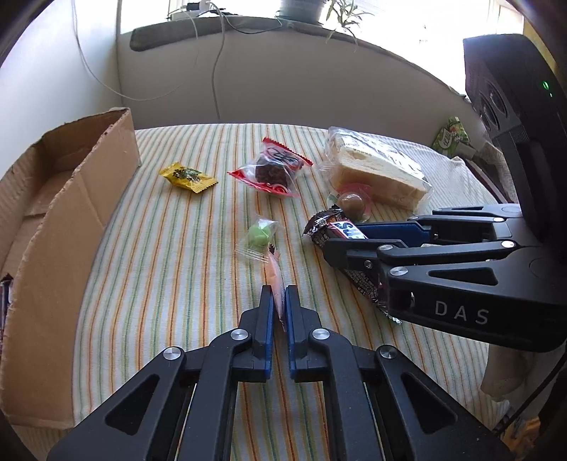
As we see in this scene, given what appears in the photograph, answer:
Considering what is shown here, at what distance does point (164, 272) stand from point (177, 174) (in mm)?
91

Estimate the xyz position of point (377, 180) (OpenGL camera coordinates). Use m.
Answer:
(0.090, 0.051, -0.181)

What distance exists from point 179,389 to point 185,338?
4.8 cm

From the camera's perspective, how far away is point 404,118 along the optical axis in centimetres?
62.9

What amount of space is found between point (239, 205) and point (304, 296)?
87 mm

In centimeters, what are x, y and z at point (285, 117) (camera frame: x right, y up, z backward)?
(1.8, 35.4, -58.5)

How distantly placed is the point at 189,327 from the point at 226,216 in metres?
0.086

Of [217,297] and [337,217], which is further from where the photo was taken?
[337,217]

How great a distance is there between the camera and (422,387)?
4.6cm

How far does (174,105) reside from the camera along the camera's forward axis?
0.485m

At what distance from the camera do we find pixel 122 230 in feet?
0.449

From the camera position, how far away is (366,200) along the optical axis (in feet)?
0.596

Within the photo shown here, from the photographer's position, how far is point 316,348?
0.074 meters

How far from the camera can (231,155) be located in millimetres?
212

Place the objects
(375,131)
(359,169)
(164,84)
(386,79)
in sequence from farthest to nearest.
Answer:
(375,131), (386,79), (164,84), (359,169)

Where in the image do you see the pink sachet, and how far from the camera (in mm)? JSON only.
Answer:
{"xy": [275, 280], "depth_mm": 126}

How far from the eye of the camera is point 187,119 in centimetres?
52.9

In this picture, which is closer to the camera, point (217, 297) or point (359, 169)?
point (217, 297)
